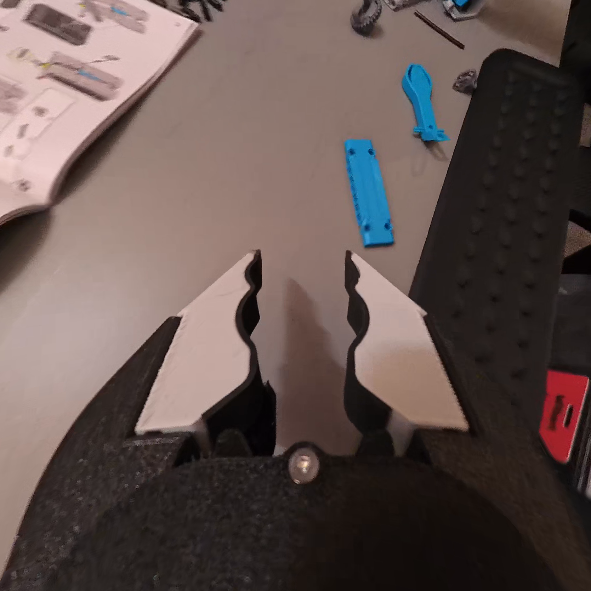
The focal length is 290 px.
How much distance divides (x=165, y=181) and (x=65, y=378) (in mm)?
133

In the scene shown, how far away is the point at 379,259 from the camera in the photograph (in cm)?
20.6

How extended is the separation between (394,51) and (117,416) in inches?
13.74

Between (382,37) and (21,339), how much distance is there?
371mm

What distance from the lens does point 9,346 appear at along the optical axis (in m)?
0.16

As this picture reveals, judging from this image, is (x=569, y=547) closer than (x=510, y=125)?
Yes

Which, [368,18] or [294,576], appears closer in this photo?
[294,576]

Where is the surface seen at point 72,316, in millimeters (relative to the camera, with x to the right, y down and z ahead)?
(-127, 11, 171)

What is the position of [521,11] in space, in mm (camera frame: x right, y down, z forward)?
(262, -329, 299)

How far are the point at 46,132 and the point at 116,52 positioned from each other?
8.7 cm

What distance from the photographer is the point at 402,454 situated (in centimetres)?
6.8

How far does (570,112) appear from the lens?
0.24 meters

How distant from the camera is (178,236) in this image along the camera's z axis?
0.623 feet

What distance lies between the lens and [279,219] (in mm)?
202

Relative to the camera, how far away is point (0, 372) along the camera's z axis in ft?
0.53

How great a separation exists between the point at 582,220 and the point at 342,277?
9.66 inches

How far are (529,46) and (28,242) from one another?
49.5cm

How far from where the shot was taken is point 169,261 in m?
0.18

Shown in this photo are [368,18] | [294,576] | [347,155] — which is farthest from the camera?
[368,18]

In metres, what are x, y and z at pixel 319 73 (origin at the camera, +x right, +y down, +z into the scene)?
(0.022, -0.195, 0.237)

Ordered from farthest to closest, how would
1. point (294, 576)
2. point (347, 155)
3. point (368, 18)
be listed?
point (368, 18)
point (347, 155)
point (294, 576)

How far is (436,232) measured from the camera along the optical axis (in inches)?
8.09
